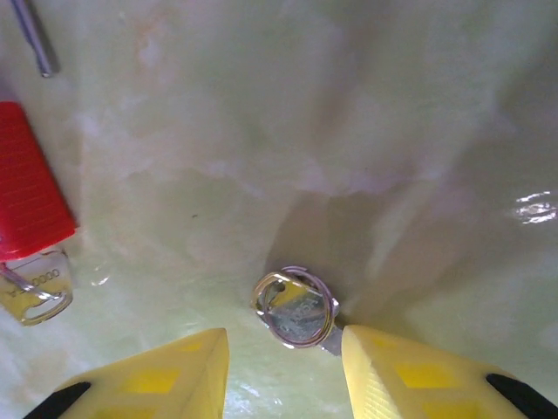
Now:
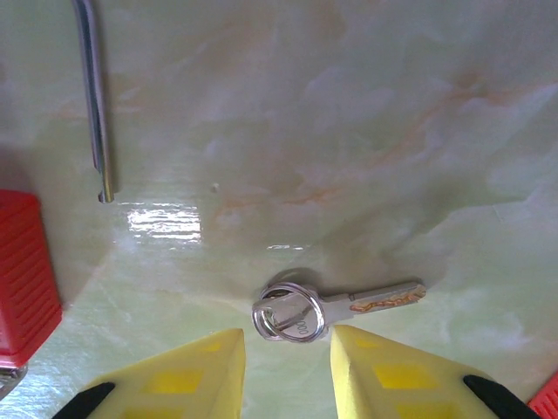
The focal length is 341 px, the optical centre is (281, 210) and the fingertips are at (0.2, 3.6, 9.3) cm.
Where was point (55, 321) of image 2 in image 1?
[65, 229]
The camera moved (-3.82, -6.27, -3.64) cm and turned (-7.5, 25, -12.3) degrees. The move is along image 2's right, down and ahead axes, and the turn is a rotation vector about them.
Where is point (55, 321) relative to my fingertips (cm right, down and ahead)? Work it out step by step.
Same point in image 1: (65, 229)
Lens distortion: small
Corrected for the turn = (65, 229) rotated by (7.5, -25, 12.3) degrees = (-249, 85)
Disparity in x = -249 - 55 = -304 px
Pixels from centre = -249 - 281 = -530 px
Depth = (focal length * move right - pixels from centre * move ahead) / disparity = (341 * (-3.82) - (-530) * (-3.64)) / (-304) = (-1302.62 - 1929.2) / (-304) = -3231.82 / (-304) = 10.6 cm
Right of the camera = (x - centre x) * depth / focal length = (55 - 281) * 10.6 / 341 = -7.0 cm
Down from the camera = (y - centre y) * depth / focal length = (321 - 210) * 10.6 / 341 = 3.5 cm
From the fingertips = (right, down, depth) - fingertips = (-7.0, 3.5, 10.6) - (0.2, 3.6, 9.3) = (-7.2, -0.1, 1.3) cm
Would the fingertips close on that exact spot? no
